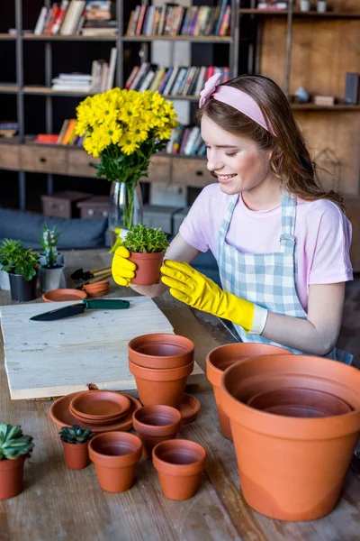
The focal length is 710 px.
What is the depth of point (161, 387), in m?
1.140
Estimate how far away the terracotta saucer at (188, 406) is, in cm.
122.2
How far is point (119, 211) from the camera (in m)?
2.254
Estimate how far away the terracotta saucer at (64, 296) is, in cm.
185.1
